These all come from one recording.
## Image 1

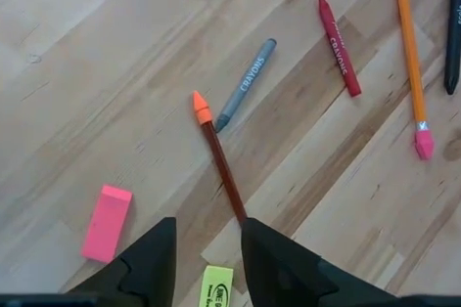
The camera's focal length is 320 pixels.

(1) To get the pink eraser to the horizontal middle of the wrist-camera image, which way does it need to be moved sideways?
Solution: right
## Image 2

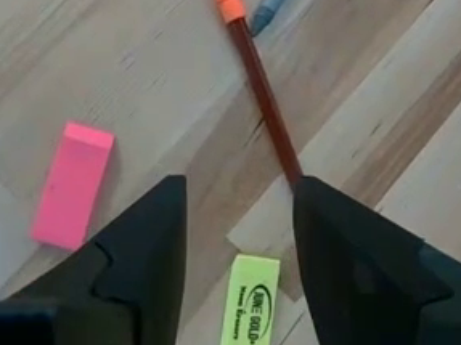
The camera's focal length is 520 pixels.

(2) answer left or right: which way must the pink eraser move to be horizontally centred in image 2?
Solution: right
